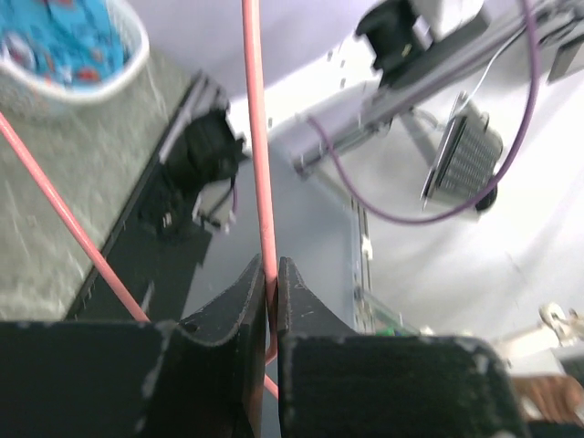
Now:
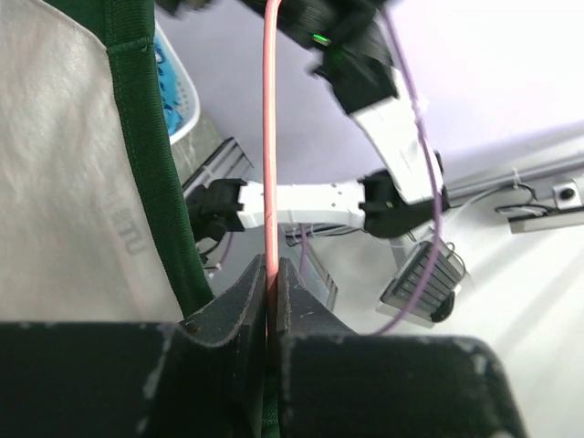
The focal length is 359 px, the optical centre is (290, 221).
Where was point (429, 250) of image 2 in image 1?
[465, 124]
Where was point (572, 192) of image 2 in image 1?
out of view
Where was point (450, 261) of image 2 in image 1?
[487, 135]
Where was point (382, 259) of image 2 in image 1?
[407, 161]
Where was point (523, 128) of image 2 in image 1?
out of view
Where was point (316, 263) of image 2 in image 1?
[335, 189]
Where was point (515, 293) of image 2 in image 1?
[560, 155]
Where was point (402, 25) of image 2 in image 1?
out of view
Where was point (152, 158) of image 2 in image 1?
moved
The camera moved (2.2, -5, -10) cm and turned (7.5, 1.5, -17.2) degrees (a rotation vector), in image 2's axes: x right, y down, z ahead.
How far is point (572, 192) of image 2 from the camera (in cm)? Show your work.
In image 1: out of view, so can't triangulate
Depth by eye: about 66.9 cm
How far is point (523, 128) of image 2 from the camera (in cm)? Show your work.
In image 1: out of view, so can't triangulate
Depth by eye: about 70.7 cm
